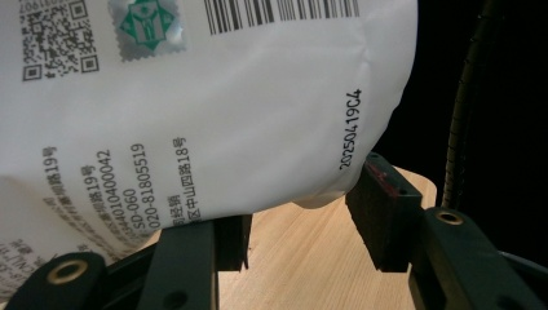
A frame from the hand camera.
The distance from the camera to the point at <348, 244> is 25.0 cm.
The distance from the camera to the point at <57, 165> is 6.0 cm.
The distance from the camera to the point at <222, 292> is 19.7 cm.
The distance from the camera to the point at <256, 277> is 21.1 cm.
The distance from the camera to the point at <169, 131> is 6.2 cm.
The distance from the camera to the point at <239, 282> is 20.6 cm.
